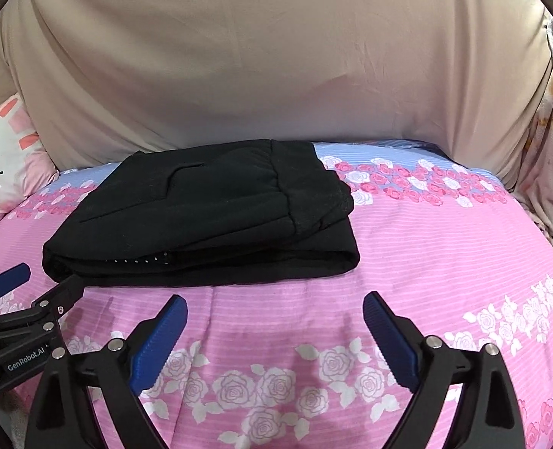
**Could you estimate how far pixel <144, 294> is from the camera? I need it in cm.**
Measured from the camera, pixel <144, 294> is 17.4cm away.

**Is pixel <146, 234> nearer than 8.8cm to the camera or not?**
No

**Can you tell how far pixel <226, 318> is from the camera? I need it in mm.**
In camera coordinates, pixel <226, 318> has a depth of 159mm.

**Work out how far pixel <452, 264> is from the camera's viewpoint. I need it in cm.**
The range from the camera to pixel <452, 264> is 18.9cm.

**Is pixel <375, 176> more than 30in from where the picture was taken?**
No

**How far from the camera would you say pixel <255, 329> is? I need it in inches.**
Measured from the camera, pixel <255, 329> is 6.0in away.

